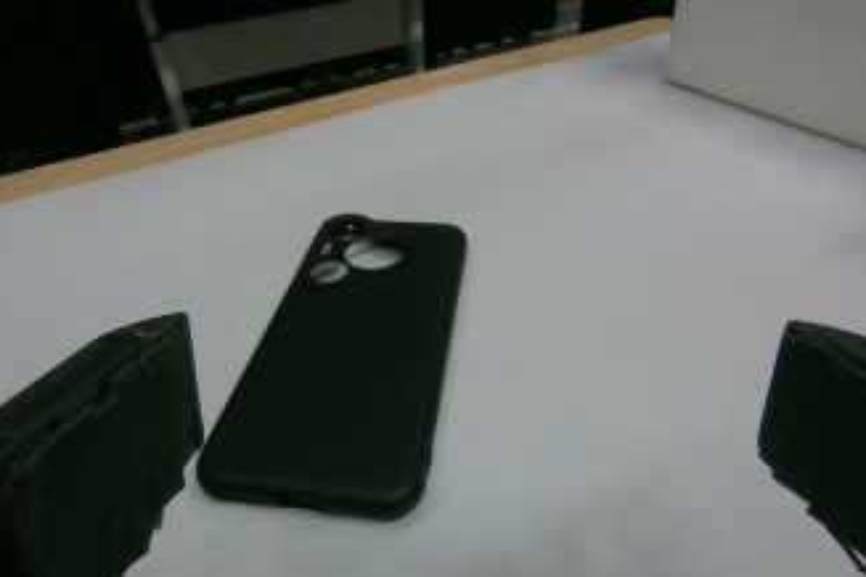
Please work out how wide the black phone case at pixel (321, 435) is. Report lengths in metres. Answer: 0.074 metres
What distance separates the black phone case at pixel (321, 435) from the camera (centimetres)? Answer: 19.7 centimetres
